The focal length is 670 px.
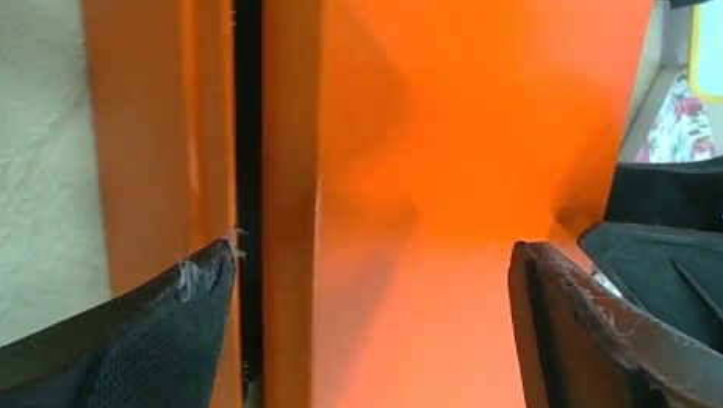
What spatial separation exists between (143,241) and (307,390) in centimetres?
5.8

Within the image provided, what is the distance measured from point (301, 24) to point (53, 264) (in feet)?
0.341

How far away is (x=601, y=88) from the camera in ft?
0.847

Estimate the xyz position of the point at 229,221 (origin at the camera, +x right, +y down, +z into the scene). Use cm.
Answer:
(-2.8, 0.3, 15.1)

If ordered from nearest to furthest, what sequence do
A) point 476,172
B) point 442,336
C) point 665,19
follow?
1. point 476,172
2. point 442,336
3. point 665,19

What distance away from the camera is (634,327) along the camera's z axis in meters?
0.097

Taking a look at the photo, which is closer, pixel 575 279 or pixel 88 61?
pixel 575 279

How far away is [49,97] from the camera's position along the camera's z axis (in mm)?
174

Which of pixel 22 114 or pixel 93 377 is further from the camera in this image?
pixel 22 114

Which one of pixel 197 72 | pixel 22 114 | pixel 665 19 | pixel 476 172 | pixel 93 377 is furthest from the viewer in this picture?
pixel 665 19

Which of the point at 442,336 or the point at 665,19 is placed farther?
the point at 665,19

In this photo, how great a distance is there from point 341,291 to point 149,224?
51mm

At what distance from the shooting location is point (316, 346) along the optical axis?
178mm

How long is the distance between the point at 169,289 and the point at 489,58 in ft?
0.380

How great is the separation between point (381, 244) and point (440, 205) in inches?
1.00

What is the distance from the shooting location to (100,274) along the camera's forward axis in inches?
8.12

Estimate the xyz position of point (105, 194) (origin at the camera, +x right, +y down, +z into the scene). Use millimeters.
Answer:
(-70, -3, 191)

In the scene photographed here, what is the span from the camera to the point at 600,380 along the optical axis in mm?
96

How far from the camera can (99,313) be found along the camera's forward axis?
10.7cm

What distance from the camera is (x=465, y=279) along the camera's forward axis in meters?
0.228

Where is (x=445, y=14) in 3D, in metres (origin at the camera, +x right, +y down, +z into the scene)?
(0.021, -0.048, 0.168)

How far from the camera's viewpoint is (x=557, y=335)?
12.2cm

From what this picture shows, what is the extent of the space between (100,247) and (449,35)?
0.384 ft
